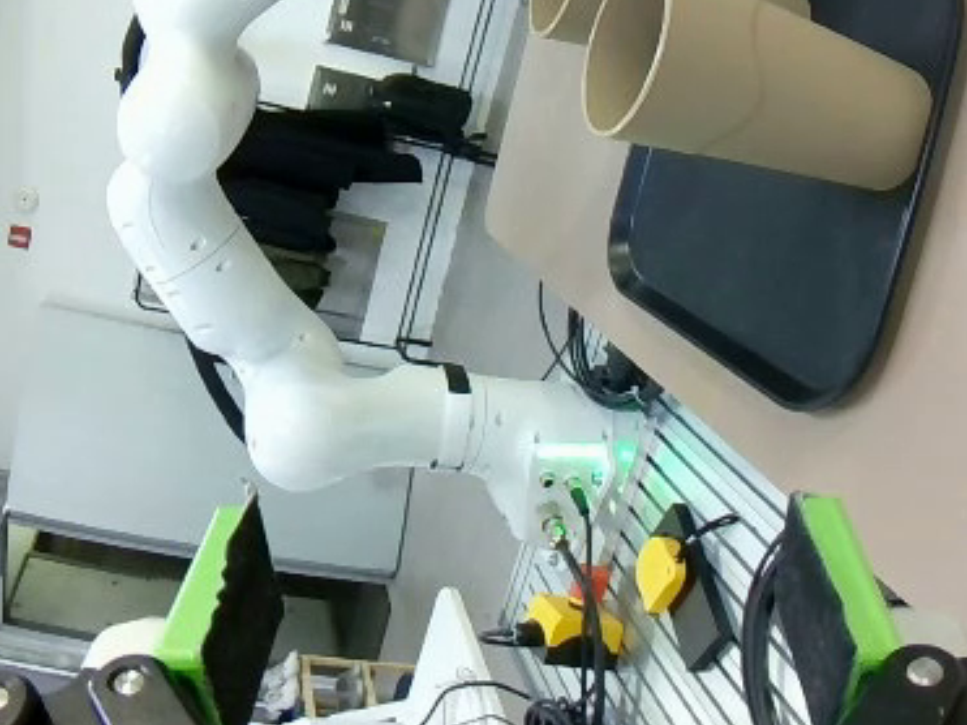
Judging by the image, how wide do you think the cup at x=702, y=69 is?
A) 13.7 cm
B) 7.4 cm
B

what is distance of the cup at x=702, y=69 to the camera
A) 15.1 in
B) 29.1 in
A

